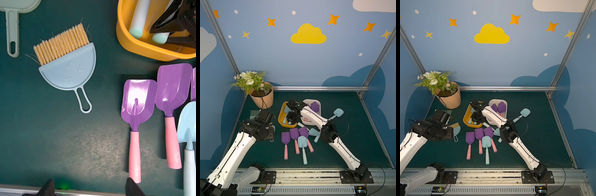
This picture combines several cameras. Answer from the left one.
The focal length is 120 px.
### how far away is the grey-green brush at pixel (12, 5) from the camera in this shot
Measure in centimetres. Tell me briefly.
Depth: 23.6 centimetres.

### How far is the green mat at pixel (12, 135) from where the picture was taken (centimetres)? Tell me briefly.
Maybe 25.6 centimetres.

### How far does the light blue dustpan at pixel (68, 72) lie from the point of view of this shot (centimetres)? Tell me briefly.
It's about 25.3 centimetres away.

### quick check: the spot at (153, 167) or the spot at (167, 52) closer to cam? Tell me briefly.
The spot at (167, 52).

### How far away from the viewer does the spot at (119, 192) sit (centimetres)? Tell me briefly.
The camera is 28.2 centimetres from the spot at (119, 192).

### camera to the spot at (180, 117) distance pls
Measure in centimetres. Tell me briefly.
26.5 centimetres from the camera.

